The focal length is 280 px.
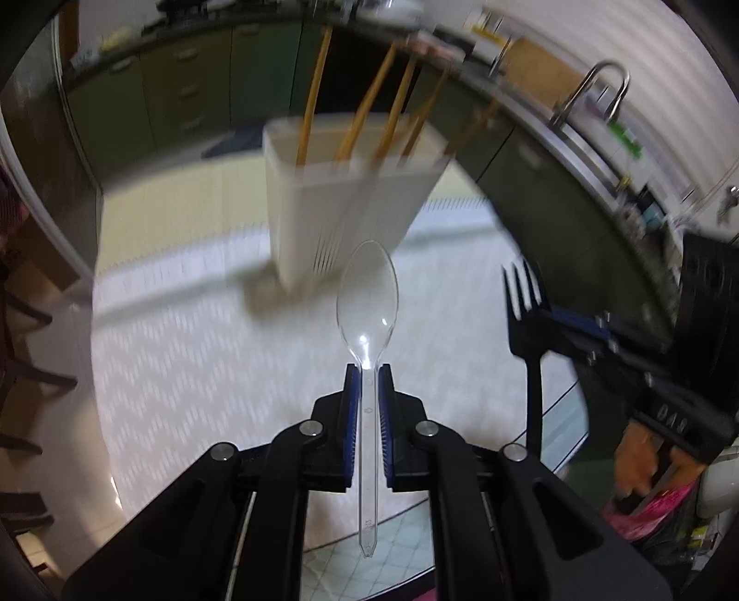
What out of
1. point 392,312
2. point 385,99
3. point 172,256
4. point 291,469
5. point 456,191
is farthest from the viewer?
point 385,99

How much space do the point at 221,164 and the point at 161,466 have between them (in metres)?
0.396

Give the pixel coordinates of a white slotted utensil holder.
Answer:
(342, 203)

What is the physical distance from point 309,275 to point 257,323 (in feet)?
0.239

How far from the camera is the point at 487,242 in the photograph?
0.403 meters

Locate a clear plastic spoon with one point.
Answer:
(368, 300)

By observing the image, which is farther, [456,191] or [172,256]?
[456,191]

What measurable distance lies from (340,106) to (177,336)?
4.388 ft

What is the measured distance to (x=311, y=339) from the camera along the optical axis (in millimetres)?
273

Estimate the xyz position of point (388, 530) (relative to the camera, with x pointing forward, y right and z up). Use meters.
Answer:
(0.208, 0.021, -0.216)

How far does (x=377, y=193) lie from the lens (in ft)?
0.677

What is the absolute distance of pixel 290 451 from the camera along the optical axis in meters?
0.068

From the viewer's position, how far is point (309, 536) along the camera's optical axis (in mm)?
190

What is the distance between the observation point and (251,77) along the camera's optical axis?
3.550 ft

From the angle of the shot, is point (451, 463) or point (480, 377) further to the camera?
point (480, 377)

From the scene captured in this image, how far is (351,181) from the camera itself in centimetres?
18.0

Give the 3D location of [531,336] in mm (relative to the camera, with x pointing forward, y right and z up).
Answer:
(117, 77, -15)

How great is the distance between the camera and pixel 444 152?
0.203 meters
